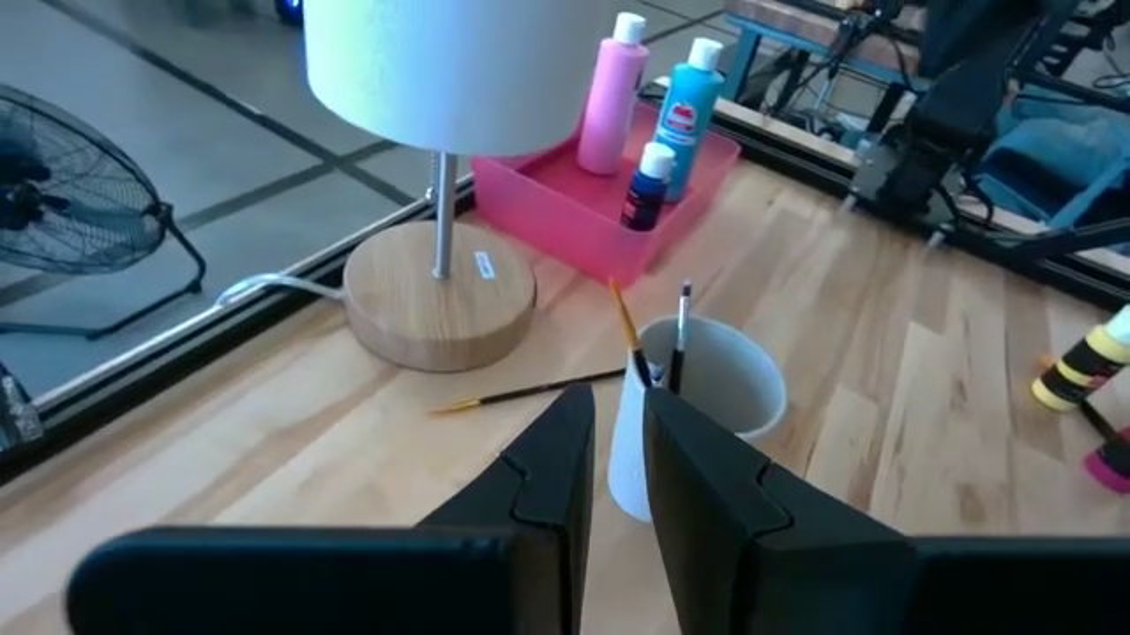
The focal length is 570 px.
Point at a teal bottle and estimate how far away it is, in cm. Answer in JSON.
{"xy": [696, 80], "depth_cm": 55.5}
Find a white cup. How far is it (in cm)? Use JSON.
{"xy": [731, 387], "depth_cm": 32.8}
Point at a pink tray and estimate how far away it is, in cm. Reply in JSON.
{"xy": [542, 201], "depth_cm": 49.6}
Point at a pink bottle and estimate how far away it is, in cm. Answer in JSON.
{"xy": [622, 60], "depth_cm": 57.5}
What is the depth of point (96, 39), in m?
2.728
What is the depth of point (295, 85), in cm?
276.5
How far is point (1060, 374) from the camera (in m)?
0.481
